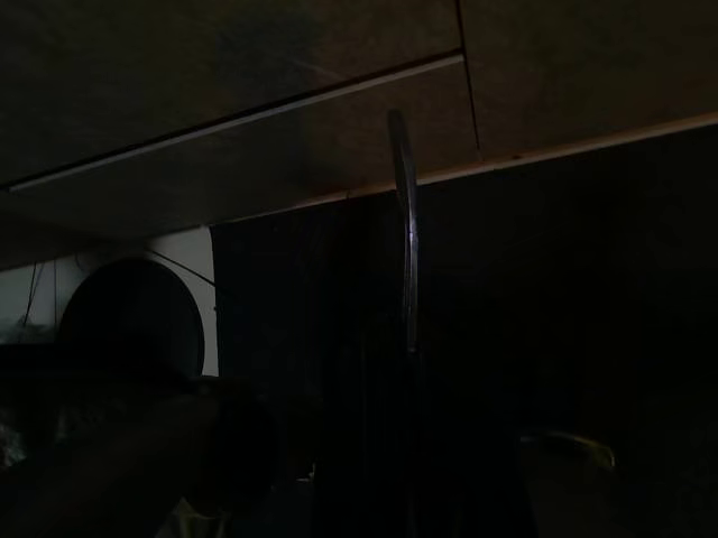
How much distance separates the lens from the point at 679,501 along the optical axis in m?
0.518

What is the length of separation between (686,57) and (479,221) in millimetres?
283

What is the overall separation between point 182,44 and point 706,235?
588 millimetres

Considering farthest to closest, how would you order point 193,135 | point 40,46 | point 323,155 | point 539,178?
point 539,178, point 323,155, point 193,135, point 40,46

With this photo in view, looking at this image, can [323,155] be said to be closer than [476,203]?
Yes

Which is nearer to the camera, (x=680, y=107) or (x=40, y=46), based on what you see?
(x=40, y=46)

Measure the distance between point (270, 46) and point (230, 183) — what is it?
258 millimetres

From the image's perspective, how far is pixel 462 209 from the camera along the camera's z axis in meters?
0.619

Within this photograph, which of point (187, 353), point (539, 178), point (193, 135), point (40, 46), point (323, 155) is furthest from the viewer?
point (187, 353)

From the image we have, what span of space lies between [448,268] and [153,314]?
0.503m

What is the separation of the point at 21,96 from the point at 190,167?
166 mm

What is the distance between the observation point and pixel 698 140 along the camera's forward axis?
1.775ft

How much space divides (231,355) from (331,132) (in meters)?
0.449

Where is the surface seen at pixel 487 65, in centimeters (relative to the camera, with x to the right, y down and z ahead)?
(10.0, -15.1, 34.9)

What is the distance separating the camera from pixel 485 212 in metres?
0.610

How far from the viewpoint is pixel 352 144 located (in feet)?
1.534

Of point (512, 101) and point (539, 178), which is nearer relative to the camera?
point (512, 101)

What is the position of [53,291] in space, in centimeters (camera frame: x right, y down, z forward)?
(-58.6, 5.8, 87.3)

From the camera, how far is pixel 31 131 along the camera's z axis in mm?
369

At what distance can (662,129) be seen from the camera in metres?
0.539

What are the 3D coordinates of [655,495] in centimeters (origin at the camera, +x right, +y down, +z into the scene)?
(34.6, 27.2, 52.6)

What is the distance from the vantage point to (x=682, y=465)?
20.44 inches

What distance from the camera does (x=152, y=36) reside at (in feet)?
0.908
